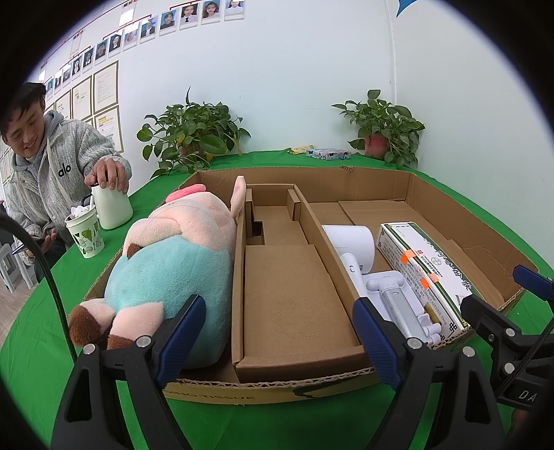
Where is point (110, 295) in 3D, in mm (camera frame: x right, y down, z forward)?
(-98, 33, 95)

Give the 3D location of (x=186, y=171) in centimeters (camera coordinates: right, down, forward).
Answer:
(-34.0, -25.7, 72.7)

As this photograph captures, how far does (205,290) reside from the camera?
11.4 cm

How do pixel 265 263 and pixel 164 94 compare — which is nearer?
pixel 265 263

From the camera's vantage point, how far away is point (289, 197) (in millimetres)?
288

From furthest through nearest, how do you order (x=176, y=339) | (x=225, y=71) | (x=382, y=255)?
(x=225, y=71), (x=382, y=255), (x=176, y=339)

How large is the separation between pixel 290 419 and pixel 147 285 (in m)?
0.13

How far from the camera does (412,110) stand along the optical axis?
72.4cm

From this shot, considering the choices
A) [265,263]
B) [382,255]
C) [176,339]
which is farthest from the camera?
[382,255]

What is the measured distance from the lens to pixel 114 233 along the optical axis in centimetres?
33.4

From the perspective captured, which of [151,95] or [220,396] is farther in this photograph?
[151,95]

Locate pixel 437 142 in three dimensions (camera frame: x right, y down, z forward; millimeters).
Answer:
(672, -403, 631)

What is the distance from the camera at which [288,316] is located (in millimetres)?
127

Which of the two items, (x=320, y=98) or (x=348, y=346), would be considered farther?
(x=320, y=98)

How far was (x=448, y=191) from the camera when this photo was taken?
1.886 feet

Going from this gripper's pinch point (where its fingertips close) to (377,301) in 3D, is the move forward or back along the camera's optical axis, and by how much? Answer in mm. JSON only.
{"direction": "forward", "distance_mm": 38}

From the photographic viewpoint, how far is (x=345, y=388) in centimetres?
9.8

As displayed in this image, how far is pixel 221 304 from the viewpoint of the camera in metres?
0.12

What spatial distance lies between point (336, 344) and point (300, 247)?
0.335 ft

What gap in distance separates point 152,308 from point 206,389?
0.151 ft

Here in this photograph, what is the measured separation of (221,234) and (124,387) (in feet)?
0.52

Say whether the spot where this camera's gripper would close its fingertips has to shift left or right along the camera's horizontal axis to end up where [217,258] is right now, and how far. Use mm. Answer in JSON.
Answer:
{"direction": "left", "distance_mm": 37}

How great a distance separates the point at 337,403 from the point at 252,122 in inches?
42.37

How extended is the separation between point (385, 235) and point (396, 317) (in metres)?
0.12

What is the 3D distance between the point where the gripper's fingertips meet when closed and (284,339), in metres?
0.03

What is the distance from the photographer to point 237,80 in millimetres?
804

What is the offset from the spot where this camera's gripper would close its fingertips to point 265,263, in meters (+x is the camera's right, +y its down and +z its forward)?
(-0.009, -0.015, 0.042)
